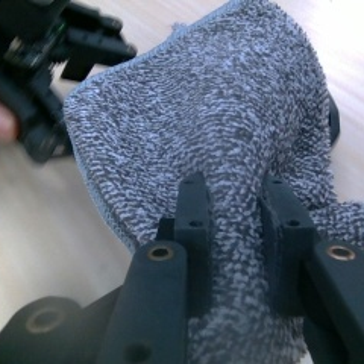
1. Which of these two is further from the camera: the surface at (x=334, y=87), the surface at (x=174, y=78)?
the surface at (x=334, y=87)
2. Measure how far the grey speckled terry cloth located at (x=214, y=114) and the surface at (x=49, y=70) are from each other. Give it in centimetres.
14.2 centimeters
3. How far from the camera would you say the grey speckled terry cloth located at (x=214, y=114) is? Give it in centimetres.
10.2 centimeters
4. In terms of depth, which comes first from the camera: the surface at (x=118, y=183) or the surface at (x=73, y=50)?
the surface at (x=118, y=183)
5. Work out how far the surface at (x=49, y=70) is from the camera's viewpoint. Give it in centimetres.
20.2 centimeters
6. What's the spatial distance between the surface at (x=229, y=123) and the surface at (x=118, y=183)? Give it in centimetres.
3.7 centimeters
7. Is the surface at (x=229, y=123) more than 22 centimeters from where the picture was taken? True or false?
false
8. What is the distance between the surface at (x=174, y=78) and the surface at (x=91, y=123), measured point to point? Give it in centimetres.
3.3 centimeters
